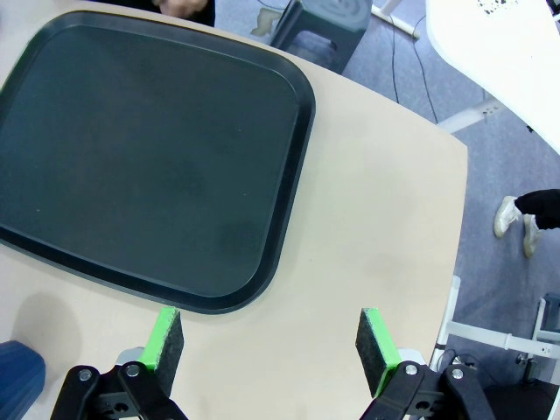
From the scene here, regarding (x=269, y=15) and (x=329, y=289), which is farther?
(x=269, y=15)

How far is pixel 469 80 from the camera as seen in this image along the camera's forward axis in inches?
61.17

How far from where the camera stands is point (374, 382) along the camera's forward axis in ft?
0.355

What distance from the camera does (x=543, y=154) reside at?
5.673 feet

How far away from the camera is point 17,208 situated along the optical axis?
23.3 centimetres

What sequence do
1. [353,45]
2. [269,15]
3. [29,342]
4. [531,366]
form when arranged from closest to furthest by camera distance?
1. [29,342]
2. [353,45]
3. [269,15]
4. [531,366]

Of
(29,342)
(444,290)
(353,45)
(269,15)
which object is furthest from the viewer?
(269,15)

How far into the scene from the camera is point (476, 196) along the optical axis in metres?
1.457

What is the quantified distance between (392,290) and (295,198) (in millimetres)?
148

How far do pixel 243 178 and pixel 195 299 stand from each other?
120 mm

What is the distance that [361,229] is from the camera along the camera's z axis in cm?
32.5

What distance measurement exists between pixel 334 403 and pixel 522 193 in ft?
6.559

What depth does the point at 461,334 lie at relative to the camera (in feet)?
3.836

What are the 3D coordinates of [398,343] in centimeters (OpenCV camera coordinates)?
(13.5, 14.3, 32.7)

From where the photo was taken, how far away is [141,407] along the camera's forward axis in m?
0.073

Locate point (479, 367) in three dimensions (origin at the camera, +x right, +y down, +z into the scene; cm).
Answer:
(109.9, 82.2, 137.0)

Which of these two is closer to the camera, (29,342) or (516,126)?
(29,342)

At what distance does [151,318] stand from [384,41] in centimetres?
165.3

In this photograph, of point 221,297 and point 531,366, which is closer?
point 221,297

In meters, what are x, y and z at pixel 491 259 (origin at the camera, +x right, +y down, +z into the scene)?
(1.145, 0.221, 1.445)

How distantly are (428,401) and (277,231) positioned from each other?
0.702 feet

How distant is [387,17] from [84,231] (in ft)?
5.641

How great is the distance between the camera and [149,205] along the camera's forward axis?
0.269m
